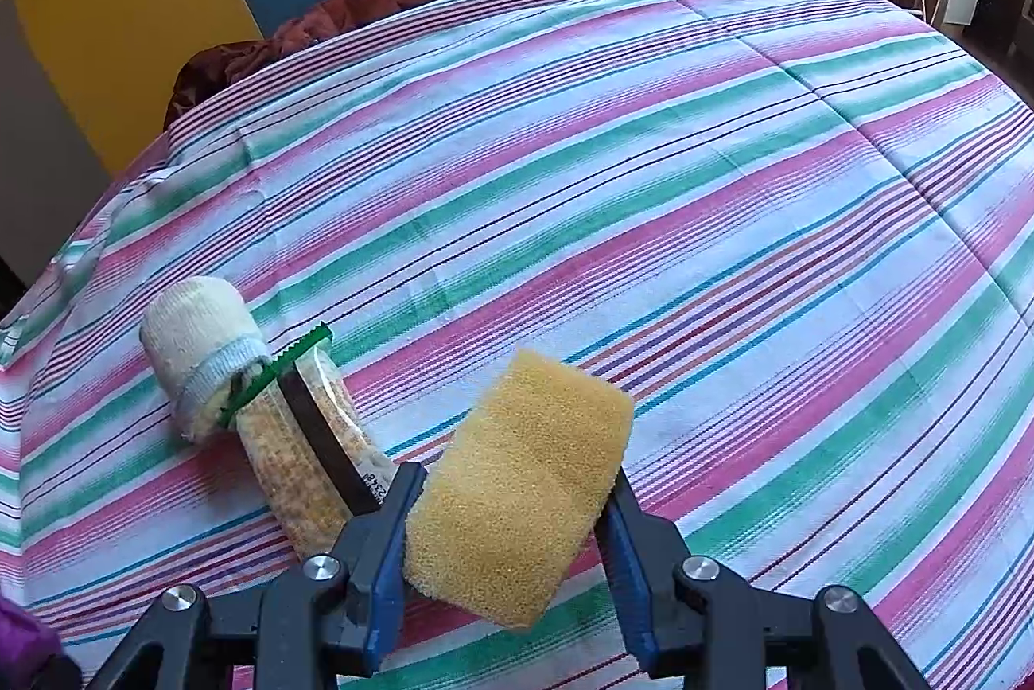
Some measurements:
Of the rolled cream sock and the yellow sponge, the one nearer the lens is the yellow sponge.
